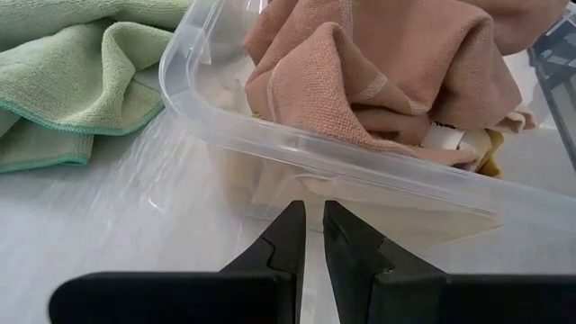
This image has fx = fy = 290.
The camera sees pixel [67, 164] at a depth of 9.3 inches.
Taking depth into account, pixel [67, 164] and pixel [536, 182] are 18.7 inches apart.
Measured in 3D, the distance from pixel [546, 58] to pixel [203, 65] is 22.0 inches.
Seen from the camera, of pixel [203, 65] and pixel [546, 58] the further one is pixel [546, 58].
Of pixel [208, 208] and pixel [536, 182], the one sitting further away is pixel [536, 182].
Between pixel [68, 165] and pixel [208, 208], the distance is 4.7 inches.
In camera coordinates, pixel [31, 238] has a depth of 8.3 inches.
